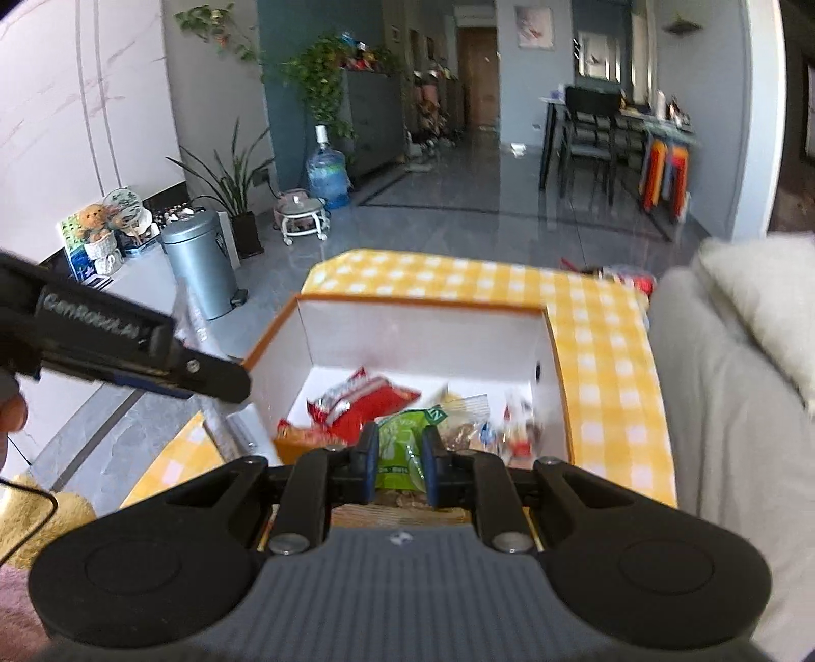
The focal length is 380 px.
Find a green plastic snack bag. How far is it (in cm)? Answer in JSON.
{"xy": [400, 433], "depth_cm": 13.5}
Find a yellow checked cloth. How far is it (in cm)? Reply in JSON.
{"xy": [615, 408], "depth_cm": 41.0}
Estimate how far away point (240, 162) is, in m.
1.61
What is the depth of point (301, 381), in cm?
47.2
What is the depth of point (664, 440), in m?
0.36
